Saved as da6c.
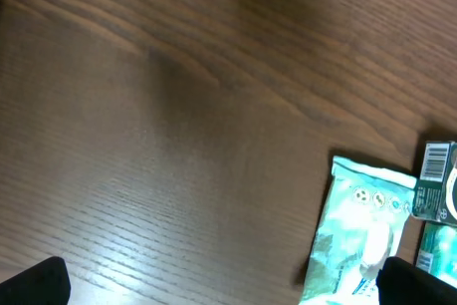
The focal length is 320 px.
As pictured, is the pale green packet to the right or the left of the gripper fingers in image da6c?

right

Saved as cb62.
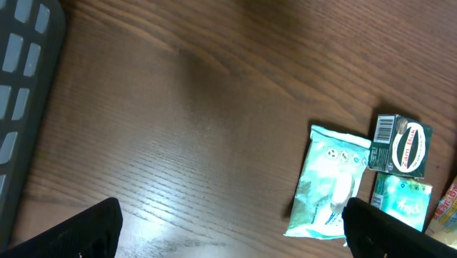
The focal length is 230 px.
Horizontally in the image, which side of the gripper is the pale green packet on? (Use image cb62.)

right

